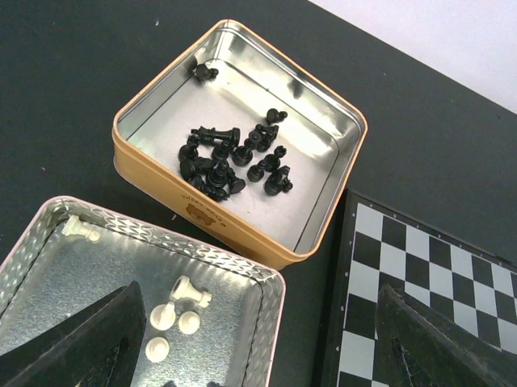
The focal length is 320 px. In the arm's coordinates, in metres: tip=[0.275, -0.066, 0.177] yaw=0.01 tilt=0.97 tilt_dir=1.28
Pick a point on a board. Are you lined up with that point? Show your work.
Board: at (383, 246)
Going straight down, the gripper lands at: (174, 330)
Gap right in the picture ≈ 0.197 m
Gap up in the picture ≈ 0.085 m
Picture right, in the arm's axes = (cos(yaw), sin(yaw)) = (cos(0.01), sin(0.01)) = (1.000, 0.010)
Picture up, in the arm's axes = (-sin(yaw), cos(yaw)) = (-0.010, 1.000)
Move = gap right × picture right + gap up × picture up = 0.197 × (1.000, 0.010) + 0.085 × (-0.010, 1.000) = (0.196, 0.087) m
Target = tip + move = (0.275, -0.066) + (0.196, 0.087) = (0.471, 0.021) m
Length of the move = √(0.196² + 0.087²) = 0.214 m
Lined up (within 0.02 m)? 0.214 ≥ 0.02, so no
